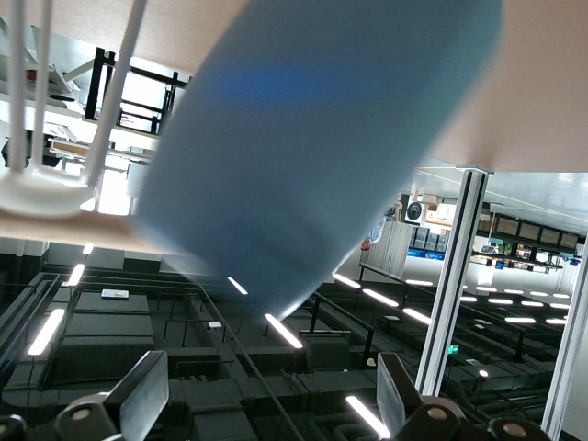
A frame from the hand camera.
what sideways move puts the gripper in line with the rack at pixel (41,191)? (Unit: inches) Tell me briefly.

Just about 3.2 inches left.

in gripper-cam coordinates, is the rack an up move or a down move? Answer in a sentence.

It has to go up to point at the rack.

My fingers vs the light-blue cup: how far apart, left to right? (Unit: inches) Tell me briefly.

Probably 0.5 inches right.

